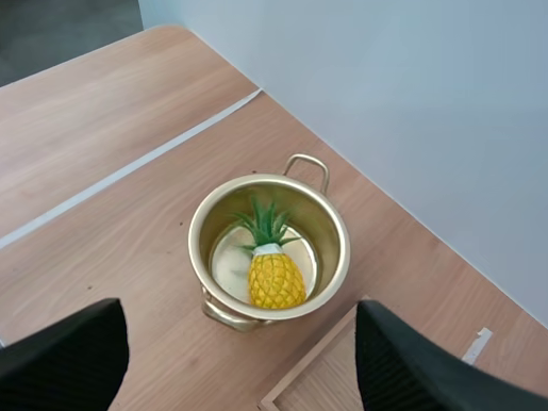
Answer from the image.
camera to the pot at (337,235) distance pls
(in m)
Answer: 0.439 meters.
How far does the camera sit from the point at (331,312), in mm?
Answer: 463 millimeters.
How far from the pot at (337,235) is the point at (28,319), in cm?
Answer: 32.7 centimeters.
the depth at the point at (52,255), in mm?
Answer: 459 millimeters.
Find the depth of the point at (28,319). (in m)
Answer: 0.419 meters.
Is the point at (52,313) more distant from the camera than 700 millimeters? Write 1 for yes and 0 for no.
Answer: 0
